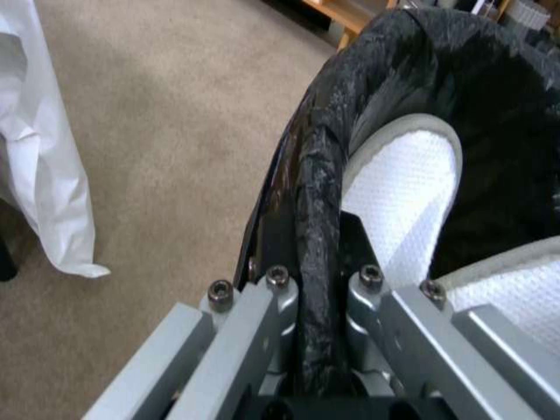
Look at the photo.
1. Is the point at column 219, row 48 located more distant from the camera compared to the point at column 518, row 295? Answer yes or no.
yes
2. How far are the point at column 451, row 44 and the point at column 101, row 98 from each other?
Roughly 84.8cm in a straight line.
3. how far away is the point at column 451, row 44 from the camera in this shot
13.7cm, roughly.
4. Straight-line distance, the point at column 110, row 287 to the point at column 219, row 48?
My estimate is 83.7cm.
5. Determine whether the point at column 110, row 287 or the point at column 101, row 98 is closer to the camera.
The point at column 110, row 287 is closest.
6. Identify the one closer to the camera: the point at column 370, row 218 or the point at column 245, row 69.
The point at column 370, row 218, I think.
